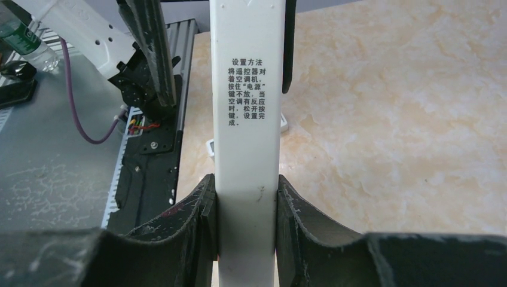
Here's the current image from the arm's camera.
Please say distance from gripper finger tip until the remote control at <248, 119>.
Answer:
0.052 m.
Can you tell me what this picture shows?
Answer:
A black gripper holds a long white remote control with Chinese setup instructions printed on it, above a beige marble-patterned surface, with robotic equipment and a purple cable at the left.
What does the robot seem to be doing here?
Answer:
Holding up a remote control
